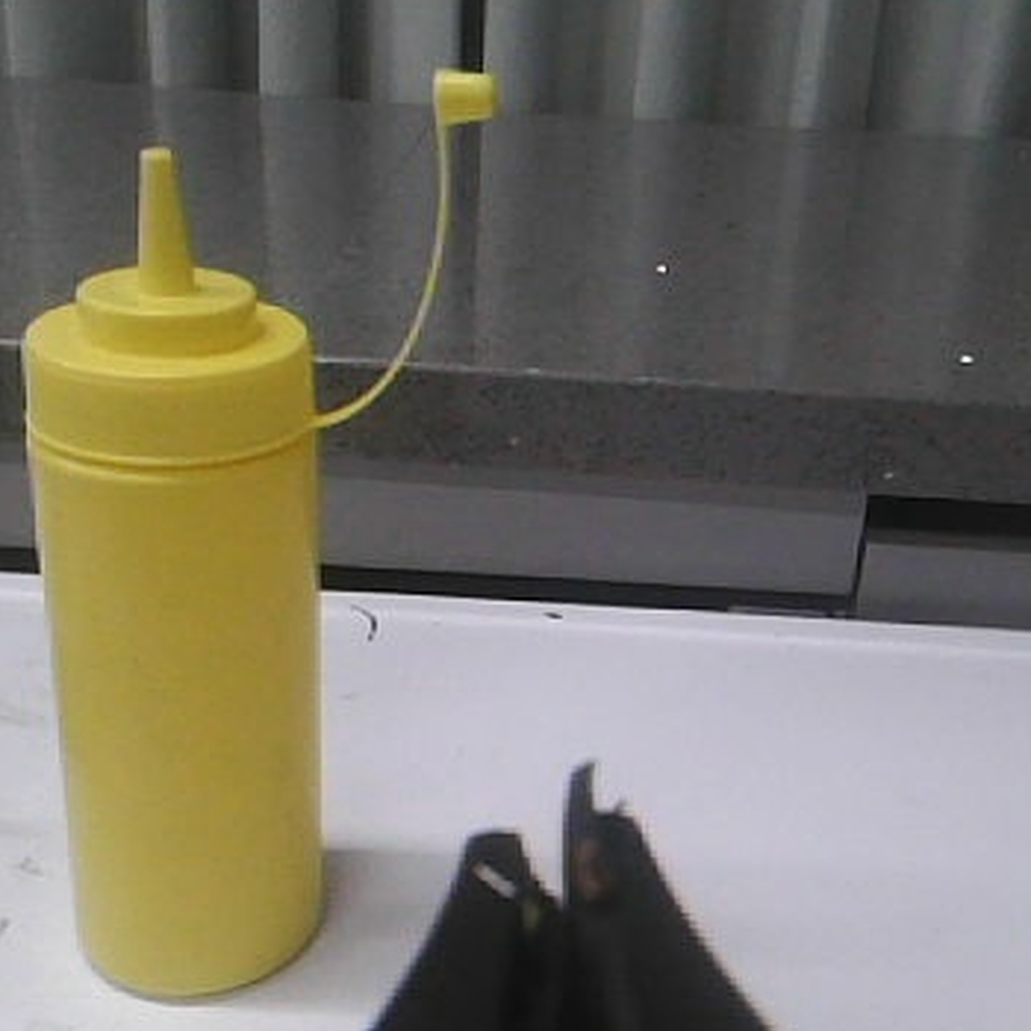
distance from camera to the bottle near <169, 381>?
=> 28.9cm
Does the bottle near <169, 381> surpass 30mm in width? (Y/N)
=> Y
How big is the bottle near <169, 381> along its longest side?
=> 19.9cm
